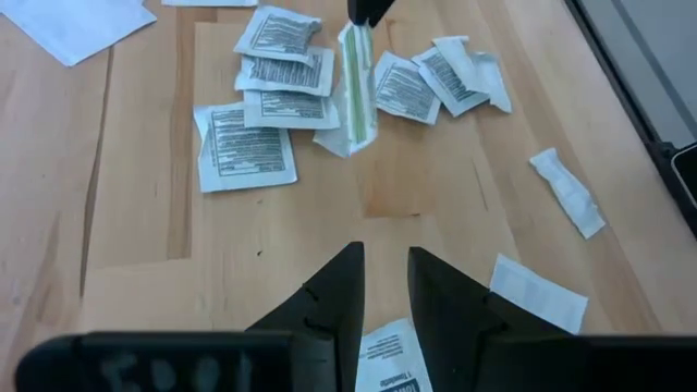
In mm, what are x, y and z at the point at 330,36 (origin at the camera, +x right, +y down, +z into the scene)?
(-14, -111, 241)

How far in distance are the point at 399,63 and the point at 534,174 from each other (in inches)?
4.57

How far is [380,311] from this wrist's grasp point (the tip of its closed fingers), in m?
0.073

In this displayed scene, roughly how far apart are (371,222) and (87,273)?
134 mm

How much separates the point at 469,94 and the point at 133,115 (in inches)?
8.08

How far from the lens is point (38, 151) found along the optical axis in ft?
0.558

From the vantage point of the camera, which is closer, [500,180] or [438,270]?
[438,270]

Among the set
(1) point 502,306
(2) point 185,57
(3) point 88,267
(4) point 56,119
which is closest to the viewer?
(1) point 502,306

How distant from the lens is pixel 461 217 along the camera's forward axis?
8.04 inches

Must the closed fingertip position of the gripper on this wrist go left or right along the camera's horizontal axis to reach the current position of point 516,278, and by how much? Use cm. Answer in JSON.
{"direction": "right", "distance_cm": 8.2}

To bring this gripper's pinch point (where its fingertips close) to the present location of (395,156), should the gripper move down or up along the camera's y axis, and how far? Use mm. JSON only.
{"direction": "up", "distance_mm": 45}

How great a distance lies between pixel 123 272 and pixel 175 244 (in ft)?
0.079

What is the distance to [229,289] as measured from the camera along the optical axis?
16.3 centimetres

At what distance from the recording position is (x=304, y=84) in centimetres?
20.9

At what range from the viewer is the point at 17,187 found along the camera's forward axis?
16.2 cm

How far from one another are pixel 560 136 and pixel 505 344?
23.9cm

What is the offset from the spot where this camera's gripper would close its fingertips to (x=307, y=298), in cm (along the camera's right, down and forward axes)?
(-1.9, 0.1, -3.9)

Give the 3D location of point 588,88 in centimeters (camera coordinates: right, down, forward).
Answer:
(18.6, -8.6, 27.4)

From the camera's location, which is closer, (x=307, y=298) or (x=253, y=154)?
(x=307, y=298)

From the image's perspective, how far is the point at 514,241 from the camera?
0.205 metres

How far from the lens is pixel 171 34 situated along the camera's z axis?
0.703 ft

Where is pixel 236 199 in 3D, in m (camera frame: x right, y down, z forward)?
(-0.059, 0.000, 0.181)

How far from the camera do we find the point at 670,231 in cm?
23.3

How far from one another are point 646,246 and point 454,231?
0.133 m

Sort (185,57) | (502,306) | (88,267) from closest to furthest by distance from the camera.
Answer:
(502,306) < (88,267) < (185,57)

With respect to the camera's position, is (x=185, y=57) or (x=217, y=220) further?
(x=185, y=57)

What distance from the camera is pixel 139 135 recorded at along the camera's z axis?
0.604 ft
